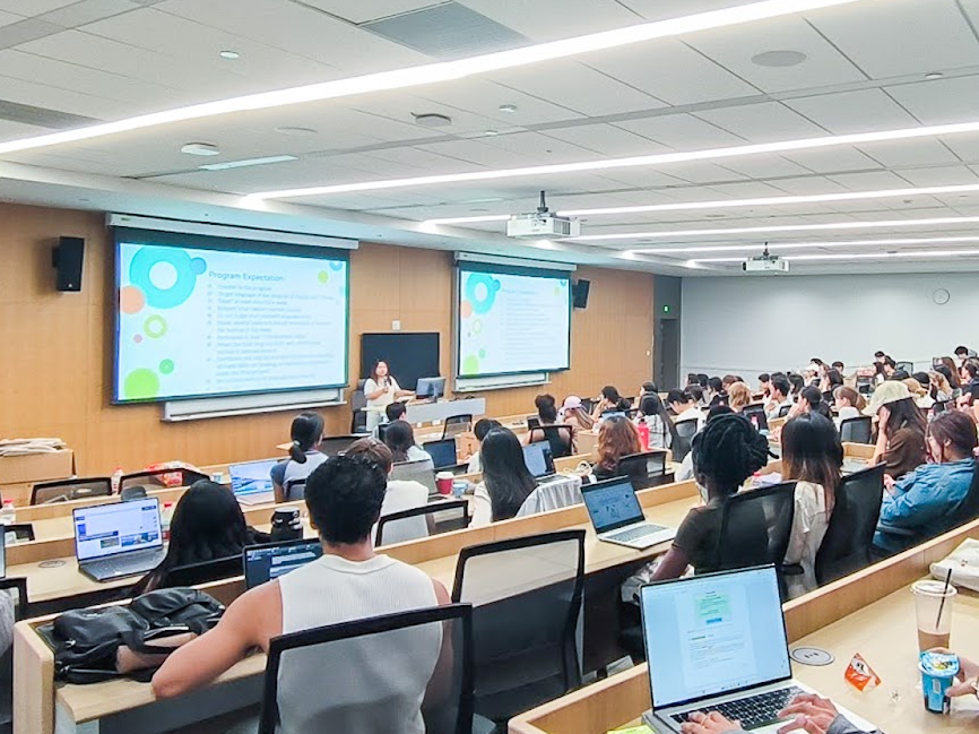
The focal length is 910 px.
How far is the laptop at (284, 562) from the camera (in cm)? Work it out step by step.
Endpoints: (243, 569), (322, 549)
Physical size: about 26.1 cm
Size in the image = sqrt((322 - 243)^2 + (569 - 549)^2) = 81 px
Distance = focal length * physical size / size in the image = 910 * 26.1 / 81 = 293.2 cm
